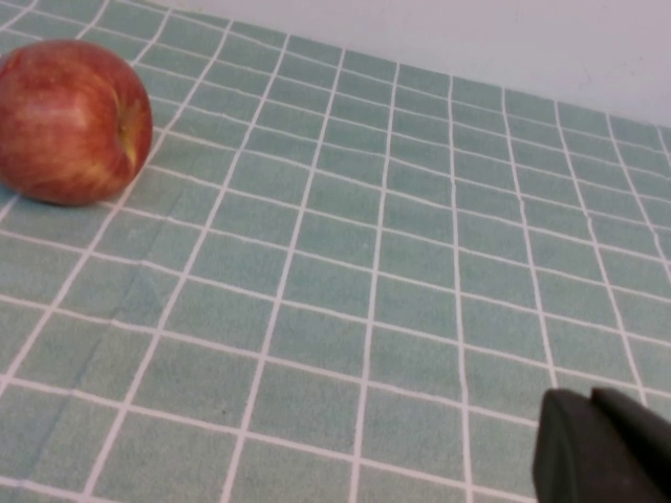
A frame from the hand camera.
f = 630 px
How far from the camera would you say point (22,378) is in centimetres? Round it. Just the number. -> 28
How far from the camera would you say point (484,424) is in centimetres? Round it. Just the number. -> 31
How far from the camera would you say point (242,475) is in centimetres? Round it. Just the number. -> 27
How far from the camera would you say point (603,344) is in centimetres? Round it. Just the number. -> 37
